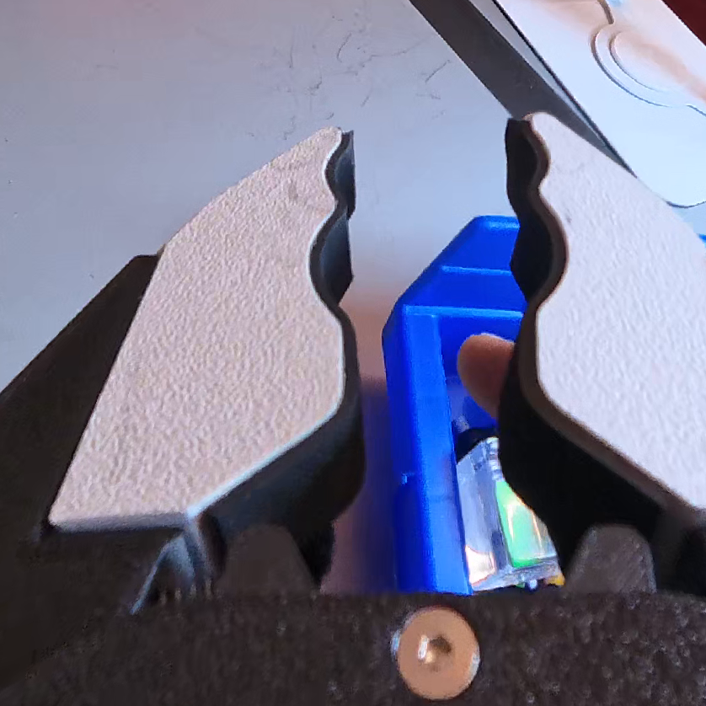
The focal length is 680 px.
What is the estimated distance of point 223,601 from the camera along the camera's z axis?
0.201 ft

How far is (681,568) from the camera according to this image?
0.221ft

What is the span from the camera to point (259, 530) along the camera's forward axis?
0.07 meters

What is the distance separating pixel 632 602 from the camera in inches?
2.23

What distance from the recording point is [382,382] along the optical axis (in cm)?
30.5

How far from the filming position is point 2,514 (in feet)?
0.24

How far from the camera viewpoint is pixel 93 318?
9.0 centimetres

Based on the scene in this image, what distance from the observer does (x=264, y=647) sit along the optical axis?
0.192 ft

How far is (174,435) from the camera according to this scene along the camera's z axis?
0.08 metres
